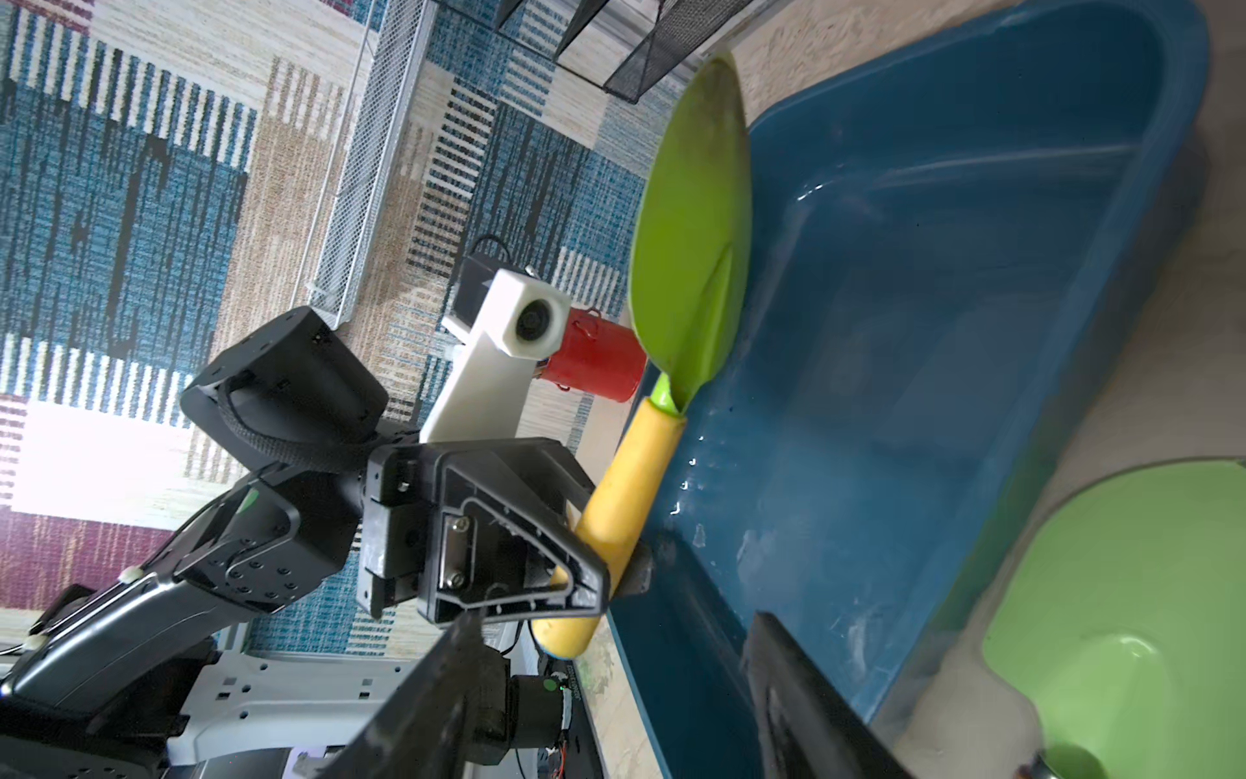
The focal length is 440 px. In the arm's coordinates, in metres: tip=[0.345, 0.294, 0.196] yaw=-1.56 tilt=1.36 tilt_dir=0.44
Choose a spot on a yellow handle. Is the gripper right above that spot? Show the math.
Yellow handle: pixel (616, 512)
Spot straight below the gripper: (1024, 676)
Gap right in the image ≈ -0.048 m
Gap up in the image ≈ 0.047 m
Image right, in the arm's axes = (cos(yaw), sin(yaw)) = (cos(-1.56), sin(-1.56)) = (0.011, -1.000)
Image up, in the arm's axes = (-sin(yaw), cos(yaw)) = (1.000, 0.011)
Move = gap right × image right + gap up × image up = -0.048 × (0.011, -1.000) + 0.047 × (1.000, 0.011) = (0.046, 0.049) m
New position = tip + move = (0.345, 0.294) + (0.046, 0.049) = (0.391, 0.343) m
Distance to move = √(0.046² + 0.049²) = 0.067 m
Lined up (within 0.02 m)? 0.067 ≥ 0.02, so no
